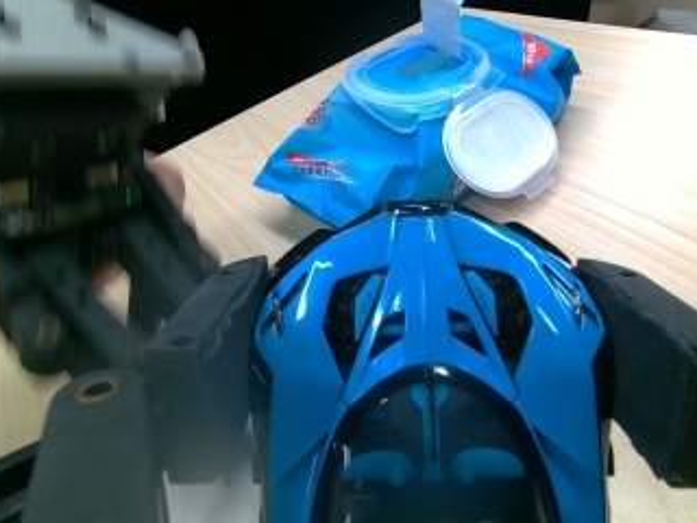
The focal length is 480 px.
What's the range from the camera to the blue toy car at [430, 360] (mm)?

69

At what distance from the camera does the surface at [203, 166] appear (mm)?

462

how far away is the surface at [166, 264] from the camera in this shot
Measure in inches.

6.5

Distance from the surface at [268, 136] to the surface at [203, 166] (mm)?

69

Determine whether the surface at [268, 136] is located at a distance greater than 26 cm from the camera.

Yes

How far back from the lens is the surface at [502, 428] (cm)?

6.7

